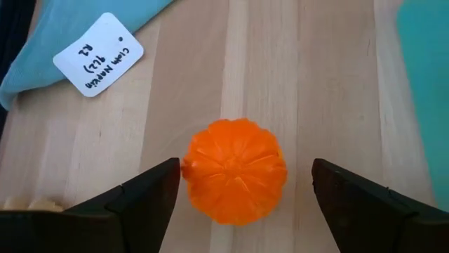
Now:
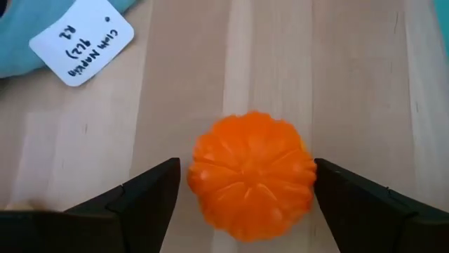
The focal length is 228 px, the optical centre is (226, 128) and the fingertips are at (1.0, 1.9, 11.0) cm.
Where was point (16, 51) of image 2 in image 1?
[42, 66]
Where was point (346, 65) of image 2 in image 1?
[326, 82]
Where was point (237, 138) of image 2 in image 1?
[225, 138]
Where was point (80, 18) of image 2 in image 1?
[97, 37]
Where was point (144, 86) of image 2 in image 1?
[152, 97]
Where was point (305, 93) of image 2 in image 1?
[291, 105]
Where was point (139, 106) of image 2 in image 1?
[147, 114]
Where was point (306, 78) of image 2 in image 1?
[293, 93]
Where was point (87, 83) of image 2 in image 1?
[101, 94]
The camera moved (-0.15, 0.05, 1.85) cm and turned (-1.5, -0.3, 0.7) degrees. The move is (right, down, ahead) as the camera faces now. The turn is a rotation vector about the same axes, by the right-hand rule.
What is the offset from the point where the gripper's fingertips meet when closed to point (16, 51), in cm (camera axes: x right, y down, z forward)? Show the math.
Same point in image 1: (42, 66)
Lens distortion: small
With the camera's turn undone = (42, 66) rotated by (1.5, 0.3, -0.7) degrees = (42, 62)
Disparity in x = 42 - 16 = 26 px
Pixels from centre = 42 - 226 = -184 px
Depth = (focal length * move right - pixels from centre * move ahead) / disparity = (228 * (-0.15) - (-184) * 1.85) / 26 = (-34.2 - (-340.4)) / 26 = 306.2 / 26 = 11.8 cm
Right of the camera = (x - centre x) * depth / focal length = (16 - 226) * 11.8 / 228 = -10.9 cm
Down from the camera = (y - centre y) * depth / focal length = (51 - 128) * 11.8 / 228 = -4.0 cm
From the fingertips = (right, down, depth) - fingertips = (-10.9, -4.0, 11.8) - (1.0, 1.9, 11.0) = (-11.9, -5.9, 0.8) cm
Between the fingers? no
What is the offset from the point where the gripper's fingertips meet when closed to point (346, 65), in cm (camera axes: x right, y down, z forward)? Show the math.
Same point in image 1: (326, 82)
Lens distortion: small
With the camera's turn undone = (326, 82) rotated by (1.5, 0.3, -0.7) degrees = (327, 74)
Disparity in x = 327 - 346 = -19 px
Pixels from centre = 327 - 226 = 101 px
Depth = (focal length * move right - pixels from centre * move ahead) / disparity = (228 * (-0.15) - 101 * 1.85) / (-19) = (-34.2 - 186.85) / (-19) = -221.05 / (-19) = 11.6 cm
Right of the camera = (x - centre x) * depth / focal length = (346 - 226) * 11.6 / 228 = 6.1 cm
Down from the camera = (y - centre y) * depth / focal length = (65 - 128) * 11.6 / 228 = -3.2 cm
From the fingertips = (right, down, depth) - fingertips = (6.1, -3.2, 11.6) - (1.0, 1.9, 11.0) = (5.1, -5.1, 0.6) cm
Between the fingers? no
